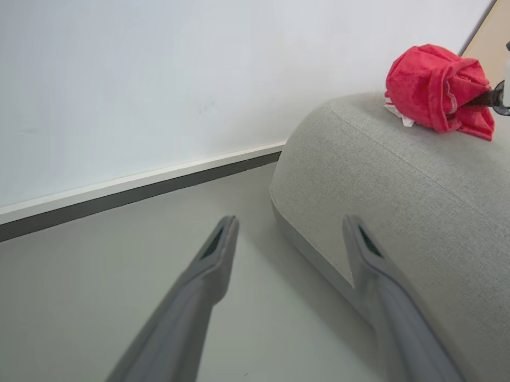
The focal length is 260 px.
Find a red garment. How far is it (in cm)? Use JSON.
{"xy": [433, 87], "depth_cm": 34.2}
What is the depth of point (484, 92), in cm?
35.8
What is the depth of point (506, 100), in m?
0.324
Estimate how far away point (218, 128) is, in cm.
60.8
